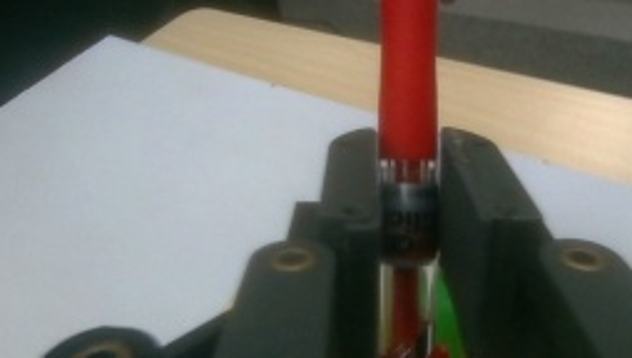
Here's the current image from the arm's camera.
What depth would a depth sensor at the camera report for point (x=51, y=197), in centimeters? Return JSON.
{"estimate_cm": 35.7}
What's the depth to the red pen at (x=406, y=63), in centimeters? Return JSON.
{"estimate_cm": 8.5}
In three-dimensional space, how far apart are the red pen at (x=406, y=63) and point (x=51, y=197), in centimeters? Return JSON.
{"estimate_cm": 32.7}
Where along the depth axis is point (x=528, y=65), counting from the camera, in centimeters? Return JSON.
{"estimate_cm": 138.5}
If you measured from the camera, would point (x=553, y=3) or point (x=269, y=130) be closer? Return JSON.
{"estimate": "point (x=269, y=130)"}
